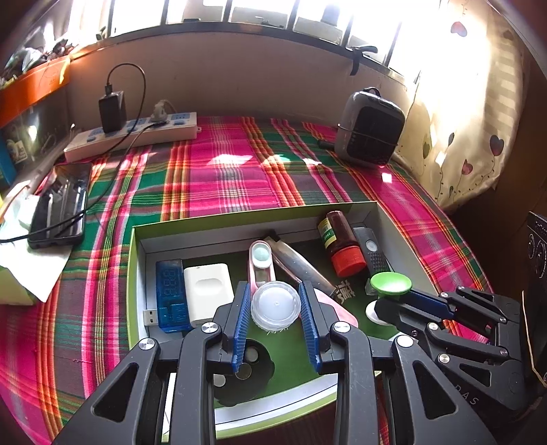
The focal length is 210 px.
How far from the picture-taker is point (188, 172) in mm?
236

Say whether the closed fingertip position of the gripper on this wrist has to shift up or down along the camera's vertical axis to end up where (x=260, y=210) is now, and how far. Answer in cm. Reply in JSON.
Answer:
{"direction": "up", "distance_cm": 5.3}

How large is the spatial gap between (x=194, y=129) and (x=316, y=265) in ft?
0.90

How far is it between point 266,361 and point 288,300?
46 mm

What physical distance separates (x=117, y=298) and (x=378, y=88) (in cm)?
66.4

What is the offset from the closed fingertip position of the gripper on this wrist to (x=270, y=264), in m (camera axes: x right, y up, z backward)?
(-0.002, 0.012, -0.022)

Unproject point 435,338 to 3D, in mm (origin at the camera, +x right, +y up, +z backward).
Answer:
(89, -58, -79)

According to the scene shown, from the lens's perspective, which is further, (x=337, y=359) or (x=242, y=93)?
(x=242, y=93)

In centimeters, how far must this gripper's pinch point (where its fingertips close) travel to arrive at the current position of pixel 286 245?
5.7

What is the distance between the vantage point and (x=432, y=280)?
0.20 metres

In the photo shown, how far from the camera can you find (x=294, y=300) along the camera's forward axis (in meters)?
0.11

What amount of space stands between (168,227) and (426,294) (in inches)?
7.95

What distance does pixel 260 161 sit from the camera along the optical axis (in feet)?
0.94

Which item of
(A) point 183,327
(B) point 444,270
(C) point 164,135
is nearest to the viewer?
(A) point 183,327

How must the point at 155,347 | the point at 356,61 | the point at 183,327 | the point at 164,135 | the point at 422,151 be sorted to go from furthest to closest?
the point at 422,151
the point at 356,61
the point at 164,135
the point at 183,327
the point at 155,347

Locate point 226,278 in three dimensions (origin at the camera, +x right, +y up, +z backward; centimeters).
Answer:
(-3.2, -3.1, -14.0)

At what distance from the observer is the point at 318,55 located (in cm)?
34.3

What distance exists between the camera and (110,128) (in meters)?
0.24

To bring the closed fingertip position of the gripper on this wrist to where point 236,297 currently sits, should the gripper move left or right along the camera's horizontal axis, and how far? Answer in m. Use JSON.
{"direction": "left", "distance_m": 0.018}

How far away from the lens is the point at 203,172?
239mm

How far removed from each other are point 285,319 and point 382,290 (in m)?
0.07

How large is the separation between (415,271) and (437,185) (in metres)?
0.45

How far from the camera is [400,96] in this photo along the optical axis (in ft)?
1.42

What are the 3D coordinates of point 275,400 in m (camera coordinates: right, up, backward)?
(0.002, -0.110, -0.107)

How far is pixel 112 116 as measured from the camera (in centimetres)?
22.9

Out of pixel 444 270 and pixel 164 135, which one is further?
pixel 164 135

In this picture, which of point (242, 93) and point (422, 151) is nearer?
point (242, 93)
